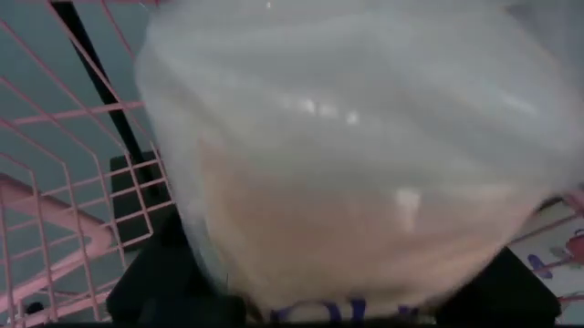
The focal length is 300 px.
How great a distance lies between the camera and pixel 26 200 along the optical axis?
1.016 feet
